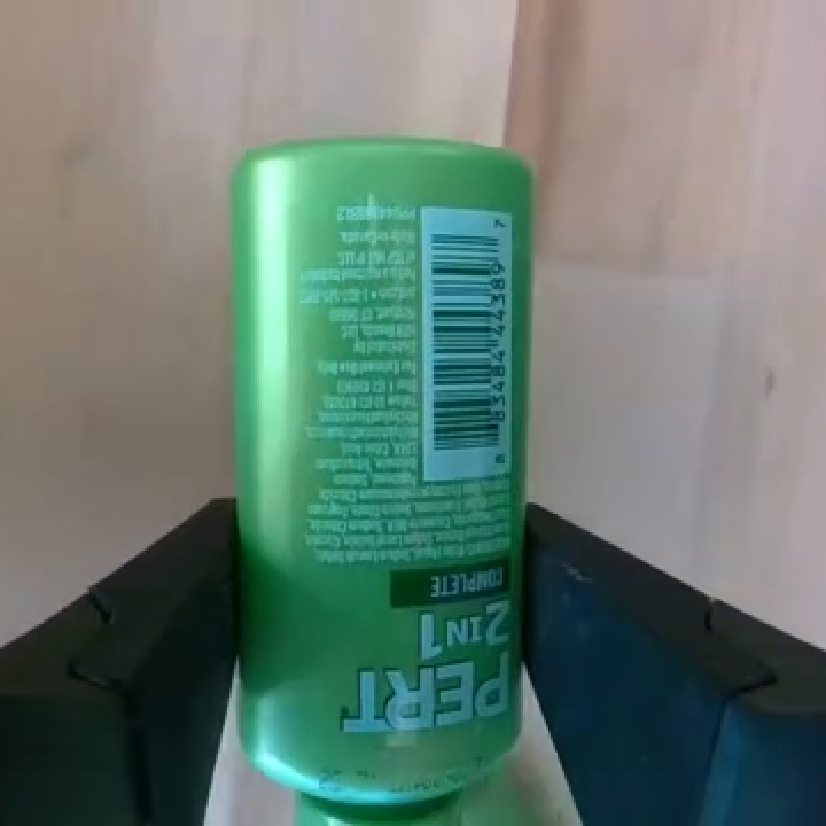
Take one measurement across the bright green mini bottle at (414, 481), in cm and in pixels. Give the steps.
Physical size ≈ 3.6 cm
Opposite edges: (237, 481), (524, 481)
Size in pixels = 524 - 237 = 287 px
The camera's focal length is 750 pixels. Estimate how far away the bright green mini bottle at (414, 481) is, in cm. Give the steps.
Distance = focal length × physical size / size in pixels = 750 × 3.6 / 287 = 9.4 cm
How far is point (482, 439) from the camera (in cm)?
9.1
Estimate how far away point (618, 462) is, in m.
0.139
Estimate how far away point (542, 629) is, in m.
0.090
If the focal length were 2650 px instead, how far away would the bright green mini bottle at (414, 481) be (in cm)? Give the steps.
Distance = focal length × physical size / size in pixels = 2650 × 3.6 / 287 = 33.2 cm
